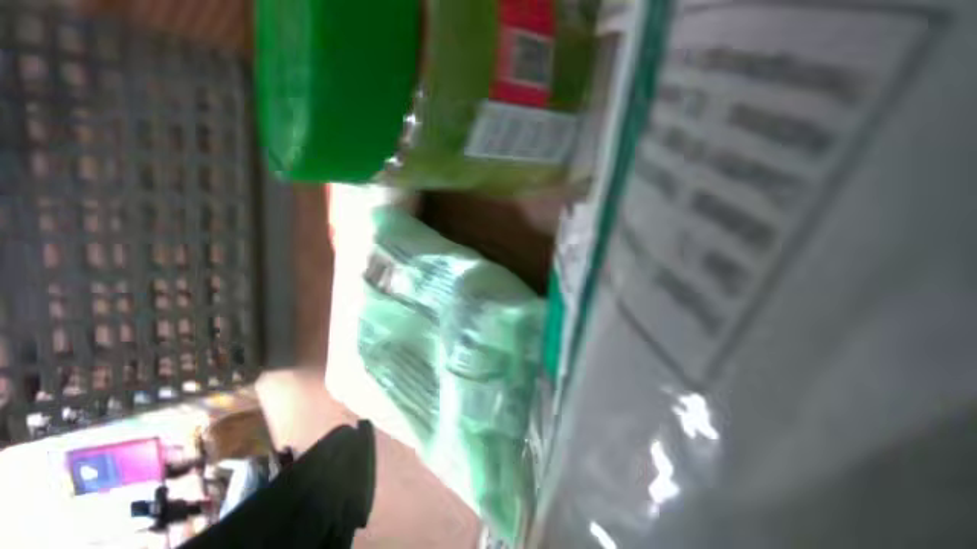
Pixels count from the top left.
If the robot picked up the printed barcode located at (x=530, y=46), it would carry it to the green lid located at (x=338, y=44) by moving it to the left in the frame.
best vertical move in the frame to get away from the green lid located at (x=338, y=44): down
